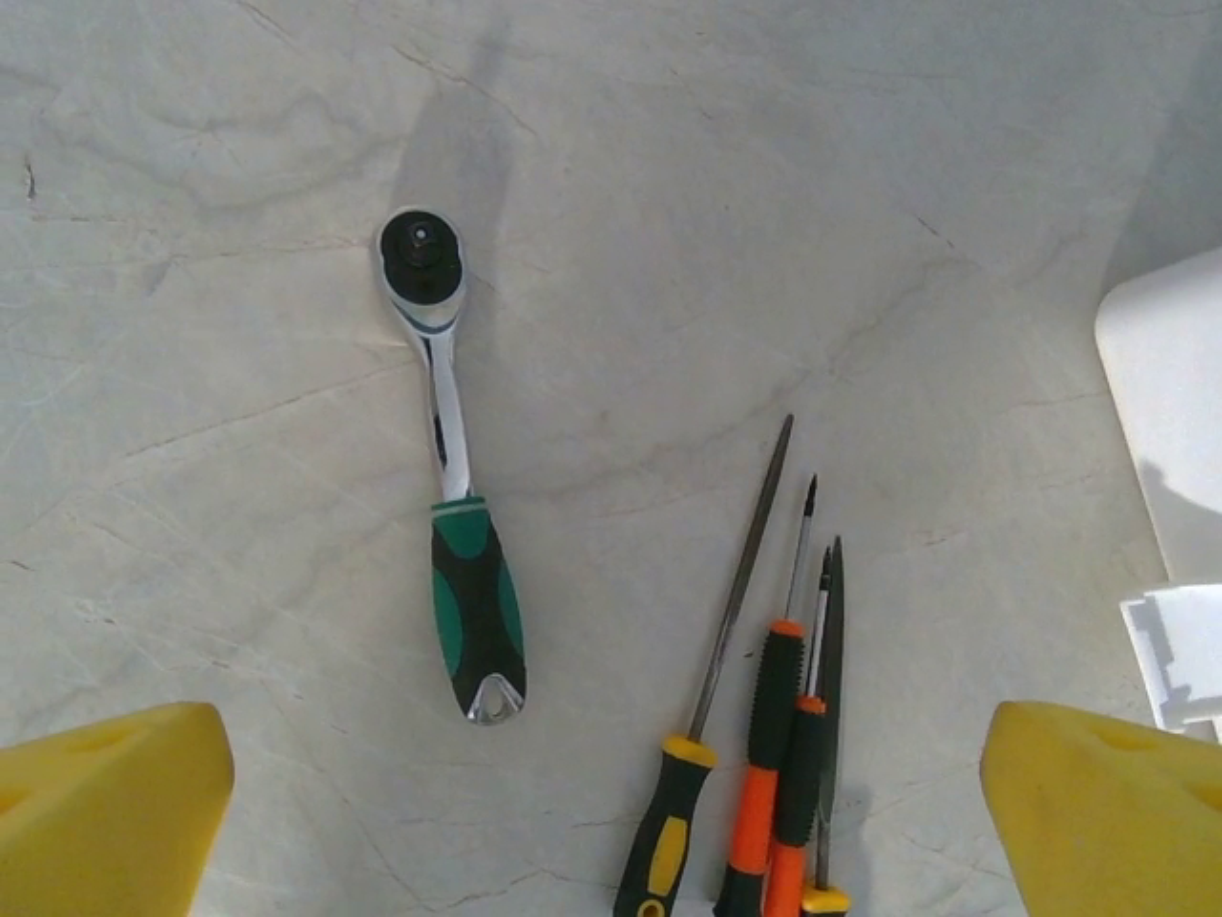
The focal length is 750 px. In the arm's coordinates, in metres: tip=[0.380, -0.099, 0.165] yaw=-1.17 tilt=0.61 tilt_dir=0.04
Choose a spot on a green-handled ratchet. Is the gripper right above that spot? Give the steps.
Green-handled ratchet: at (459, 516)
Spot straight below the gripper: (499, 632)
Offset right in the image ~ -0.011 m
Offset up in the image ~ 0.033 m
Image right, in the arm's axes = (cos(yaw), sin(yaw)) = (cos(-1.17), sin(-1.17)) = (0.390, -0.921)
Image up, in the arm's axes = (-sin(yaw), cos(yaw)) = (0.921, 0.390)
Move = offset right * image right + offset up * image up = -0.011 * (0.390, -0.921) + 0.033 * (0.921, 0.390) = (0.026, 0.023) m
New position = tip + move = (0.380, -0.099) + (0.026, 0.023) = (0.406, -0.076) m
Length of the move = sqrt(0.026**2 + 0.023**2) = 0.035 m
Lined up (within 0.02 m)? 0.035 >= 0.02, so no
